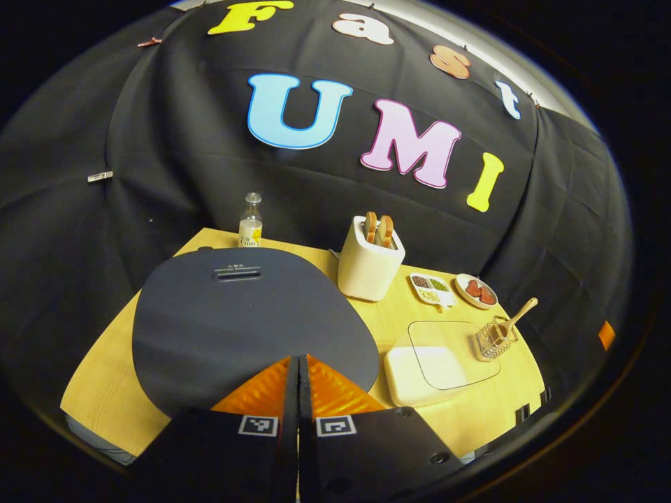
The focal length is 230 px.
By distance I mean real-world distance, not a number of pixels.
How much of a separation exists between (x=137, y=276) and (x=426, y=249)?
117.2 centimetres

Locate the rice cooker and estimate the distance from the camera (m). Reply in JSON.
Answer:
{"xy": [242, 314], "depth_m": 0.170}

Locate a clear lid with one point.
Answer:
[439,363]

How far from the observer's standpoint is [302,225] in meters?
0.71

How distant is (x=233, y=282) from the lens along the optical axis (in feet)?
0.65

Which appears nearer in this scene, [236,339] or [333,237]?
[236,339]

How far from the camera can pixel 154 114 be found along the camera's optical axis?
0.41 metres

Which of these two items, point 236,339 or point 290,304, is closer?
point 236,339

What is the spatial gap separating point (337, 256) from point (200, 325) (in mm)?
554

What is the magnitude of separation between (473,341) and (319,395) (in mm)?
581

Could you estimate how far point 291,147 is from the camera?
1.931 feet

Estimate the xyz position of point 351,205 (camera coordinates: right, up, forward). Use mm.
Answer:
(56, 169, 706)

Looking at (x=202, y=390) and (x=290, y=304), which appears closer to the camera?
(x=202, y=390)

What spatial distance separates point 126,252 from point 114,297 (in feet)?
0.70

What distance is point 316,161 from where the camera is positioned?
621 mm

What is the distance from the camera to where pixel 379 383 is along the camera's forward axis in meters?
0.33

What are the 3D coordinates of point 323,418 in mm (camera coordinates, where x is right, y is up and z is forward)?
(-1, -83, 72)

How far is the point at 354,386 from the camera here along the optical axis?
0.11m

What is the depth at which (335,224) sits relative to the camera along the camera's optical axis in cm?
72.7
